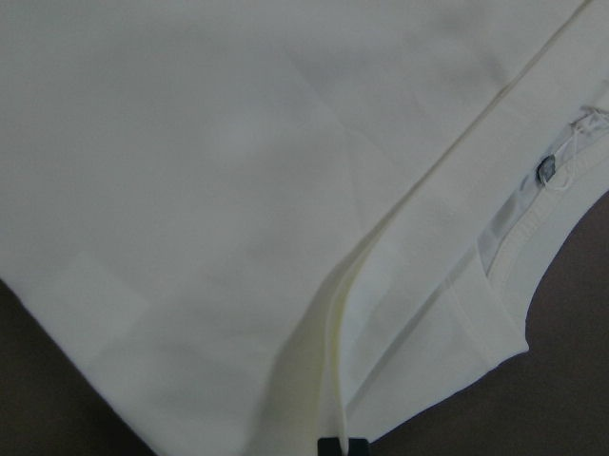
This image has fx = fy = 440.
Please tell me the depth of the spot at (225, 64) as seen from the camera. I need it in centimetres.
19.6
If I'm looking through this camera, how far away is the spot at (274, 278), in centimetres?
19.0
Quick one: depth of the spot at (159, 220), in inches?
7.0
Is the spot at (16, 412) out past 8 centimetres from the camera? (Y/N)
Y
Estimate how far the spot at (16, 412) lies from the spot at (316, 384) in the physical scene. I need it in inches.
4.4
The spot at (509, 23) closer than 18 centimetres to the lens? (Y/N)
N
